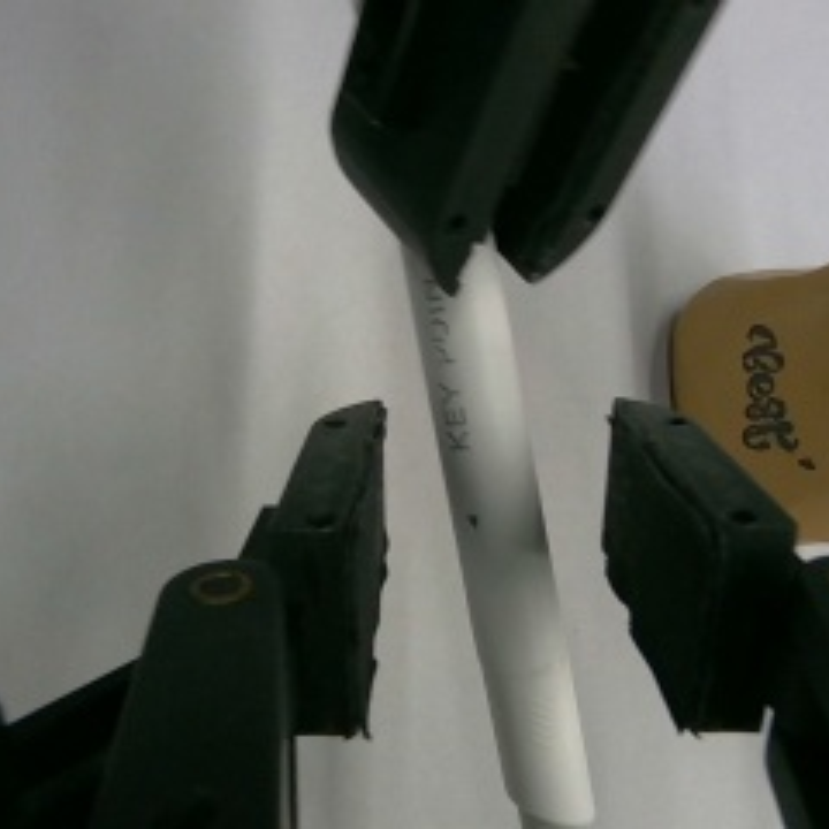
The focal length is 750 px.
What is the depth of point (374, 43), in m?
0.084
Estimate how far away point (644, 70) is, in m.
0.082
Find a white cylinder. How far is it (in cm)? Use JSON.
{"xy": [464, 322], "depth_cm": 9.8}
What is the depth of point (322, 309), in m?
0.163
